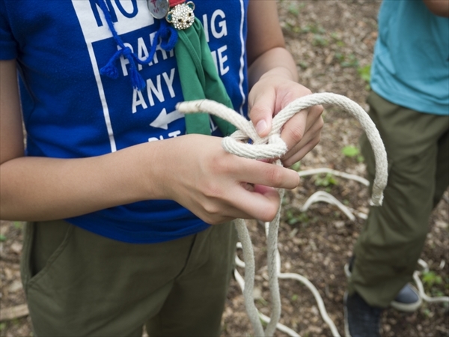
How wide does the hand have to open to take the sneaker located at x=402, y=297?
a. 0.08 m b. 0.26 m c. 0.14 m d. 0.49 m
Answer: a. 0.08 m
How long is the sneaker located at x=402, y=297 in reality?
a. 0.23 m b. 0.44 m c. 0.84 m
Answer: a. 0.23 m
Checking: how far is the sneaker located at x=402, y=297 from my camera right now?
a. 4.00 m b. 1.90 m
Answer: b. 1.90 m
